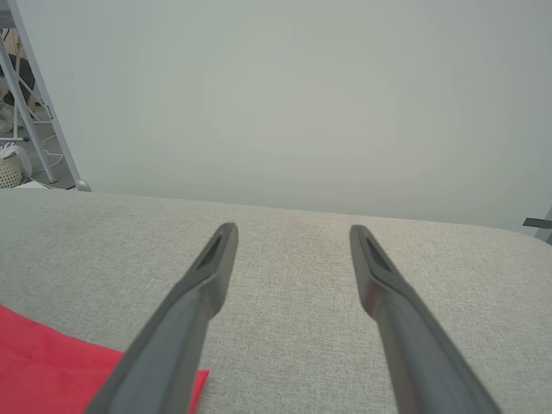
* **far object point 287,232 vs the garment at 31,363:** Point 287,232
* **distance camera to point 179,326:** 6.8 cm
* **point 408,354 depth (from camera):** 6.2 cm
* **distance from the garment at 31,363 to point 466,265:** 43.6 cm
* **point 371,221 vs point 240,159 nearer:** Point 371,221
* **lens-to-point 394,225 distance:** 40.1 cm
